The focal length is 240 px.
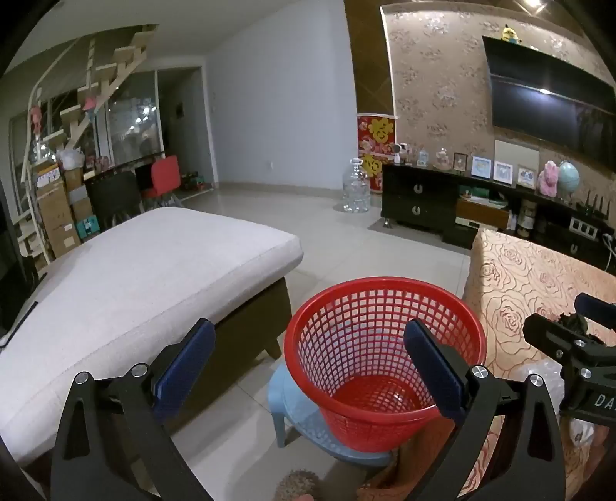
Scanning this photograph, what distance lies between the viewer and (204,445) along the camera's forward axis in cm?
44.1

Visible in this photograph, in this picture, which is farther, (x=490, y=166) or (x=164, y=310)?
(x=490, y=166)

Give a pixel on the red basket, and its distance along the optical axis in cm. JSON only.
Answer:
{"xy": [384, 346], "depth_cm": 33.4}

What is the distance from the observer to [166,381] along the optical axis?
0.062 meters

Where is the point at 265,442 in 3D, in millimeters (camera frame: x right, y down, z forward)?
(-111, 477, 467)

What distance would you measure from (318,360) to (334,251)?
42.77 inches

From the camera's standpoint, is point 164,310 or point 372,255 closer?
point 164,310

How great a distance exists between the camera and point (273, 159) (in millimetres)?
2556

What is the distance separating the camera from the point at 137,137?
7.553 ft

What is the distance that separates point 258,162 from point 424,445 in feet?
9.732

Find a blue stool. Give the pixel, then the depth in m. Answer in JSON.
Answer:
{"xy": [293, 409], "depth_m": 0.316}

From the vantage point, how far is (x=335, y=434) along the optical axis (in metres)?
0.242

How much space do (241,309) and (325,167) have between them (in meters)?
1.984

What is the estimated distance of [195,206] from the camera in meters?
2.630

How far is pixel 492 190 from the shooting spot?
1078 mm

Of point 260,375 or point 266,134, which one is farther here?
point 266,134

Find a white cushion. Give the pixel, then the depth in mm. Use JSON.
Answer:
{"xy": [134, 277], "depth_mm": 400}

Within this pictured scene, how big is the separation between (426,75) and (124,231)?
2.059 m

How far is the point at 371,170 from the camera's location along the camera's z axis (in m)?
1.878

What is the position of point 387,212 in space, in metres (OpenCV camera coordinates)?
(0.526, -0.294, 1.511)
